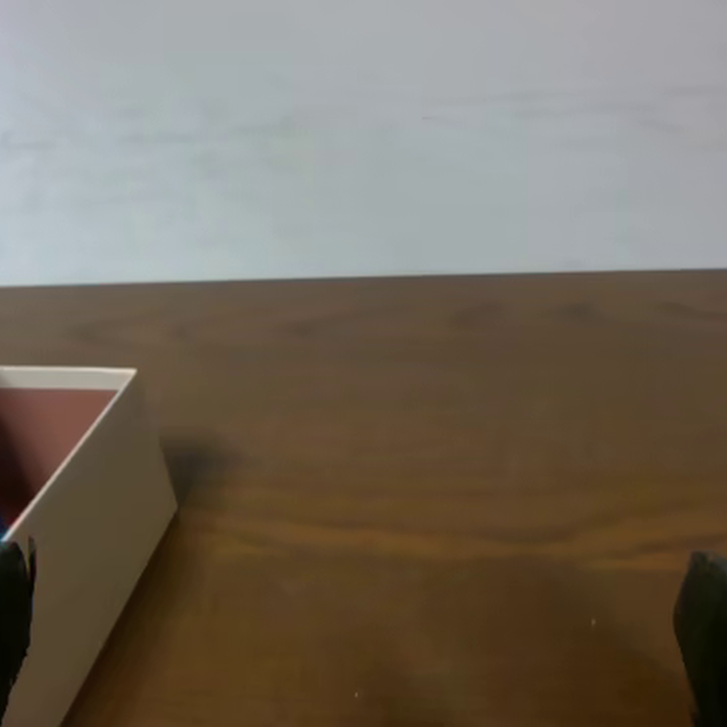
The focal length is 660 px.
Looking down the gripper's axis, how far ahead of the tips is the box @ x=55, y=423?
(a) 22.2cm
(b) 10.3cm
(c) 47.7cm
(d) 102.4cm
(a) 22.2cm
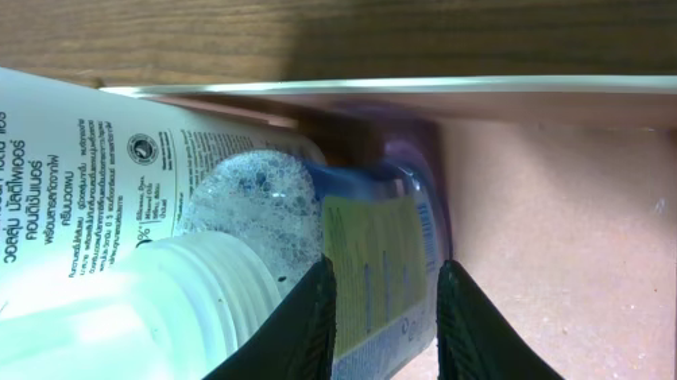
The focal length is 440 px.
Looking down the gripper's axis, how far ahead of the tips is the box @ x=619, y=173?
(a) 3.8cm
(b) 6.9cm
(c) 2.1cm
(b) 6.9cm
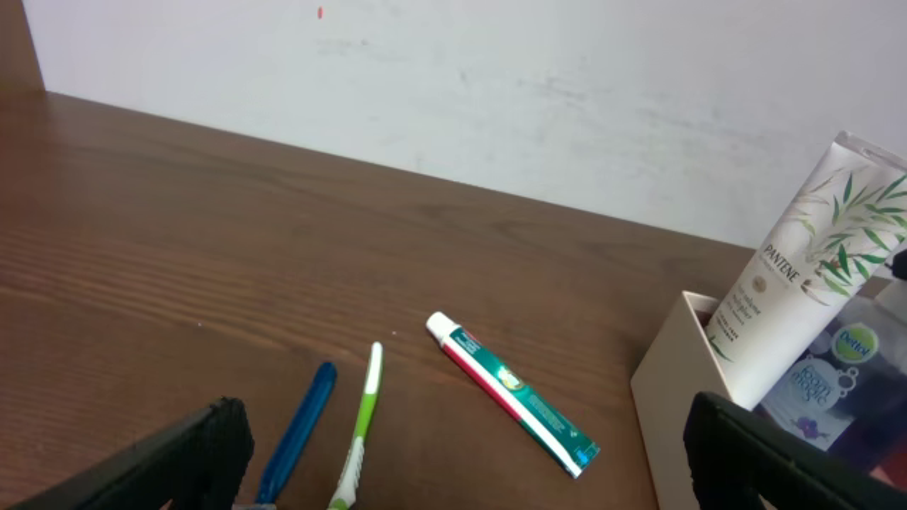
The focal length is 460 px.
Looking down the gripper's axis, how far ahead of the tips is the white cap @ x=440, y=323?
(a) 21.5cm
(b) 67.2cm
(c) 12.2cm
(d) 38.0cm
(a) 21.5cm
